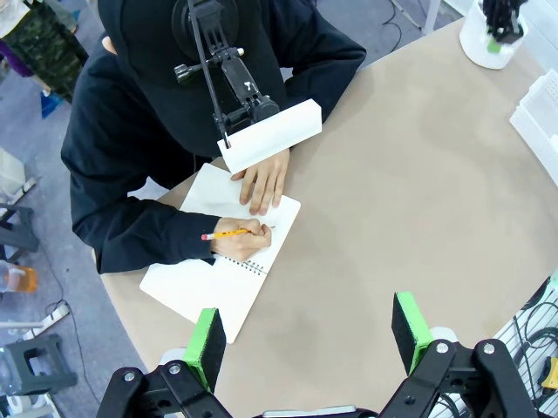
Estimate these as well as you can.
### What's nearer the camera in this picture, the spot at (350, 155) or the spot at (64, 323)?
the spot at (350, 155)

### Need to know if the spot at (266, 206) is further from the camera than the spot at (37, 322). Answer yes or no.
no

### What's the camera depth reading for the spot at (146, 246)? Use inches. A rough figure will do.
approx. 21 in

